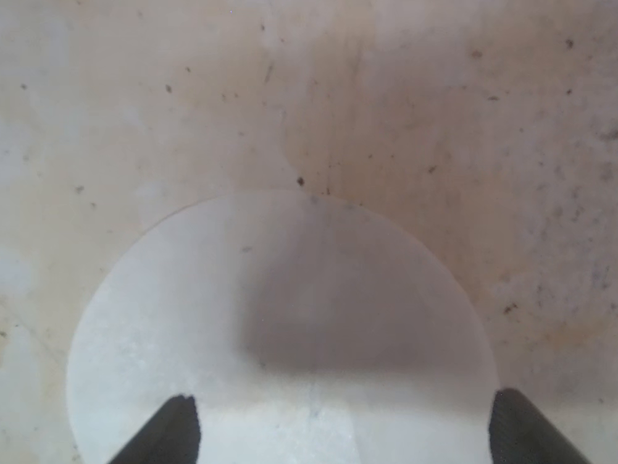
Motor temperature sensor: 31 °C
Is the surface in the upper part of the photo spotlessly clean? No, it is stained and speckled.
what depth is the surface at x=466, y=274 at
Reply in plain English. Its depth is about 114 millimeters.
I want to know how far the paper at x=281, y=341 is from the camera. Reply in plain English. I'd say 123 millimeters.
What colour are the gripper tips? Black or dark grey.
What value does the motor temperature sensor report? 31 °C.
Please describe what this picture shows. The picture shows a pale, round, flat shape on a stained, speckled surface, with a soft shadow across it and two dark gripper tips at the lower edge.
